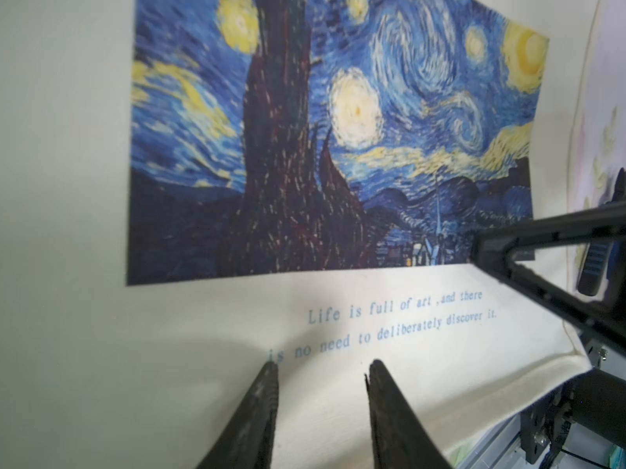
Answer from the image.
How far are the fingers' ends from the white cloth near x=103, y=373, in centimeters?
6.6
